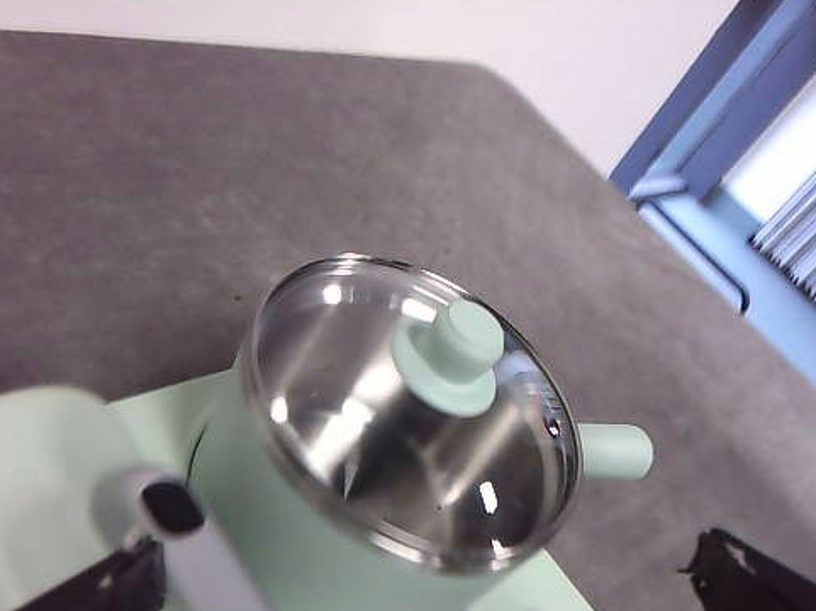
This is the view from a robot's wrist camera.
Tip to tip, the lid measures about 0.149m.
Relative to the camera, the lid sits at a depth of 0.306m.
